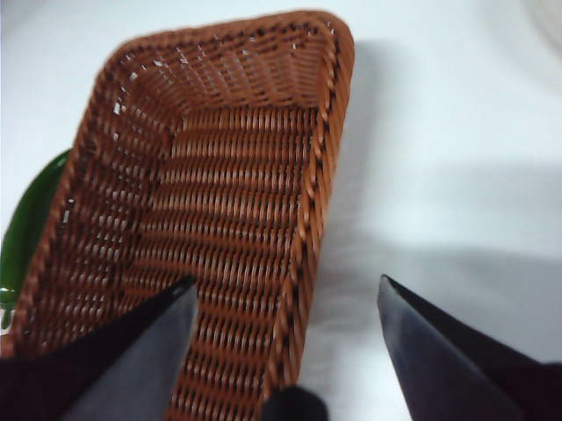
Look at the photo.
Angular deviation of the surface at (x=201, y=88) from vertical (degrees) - 14°
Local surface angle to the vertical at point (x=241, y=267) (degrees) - 87°
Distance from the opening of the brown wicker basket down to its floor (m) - 0.055 m
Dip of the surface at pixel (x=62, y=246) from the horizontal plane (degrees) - 79°
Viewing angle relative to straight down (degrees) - 29°
